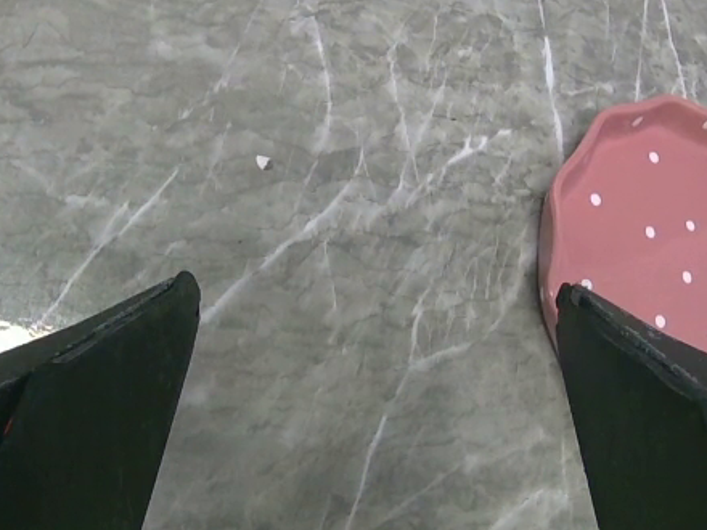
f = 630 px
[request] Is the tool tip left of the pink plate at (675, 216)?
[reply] yep
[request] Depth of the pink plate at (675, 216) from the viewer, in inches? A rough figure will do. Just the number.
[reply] 13
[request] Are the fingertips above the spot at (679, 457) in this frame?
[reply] yep
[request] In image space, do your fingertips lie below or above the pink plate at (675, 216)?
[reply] below
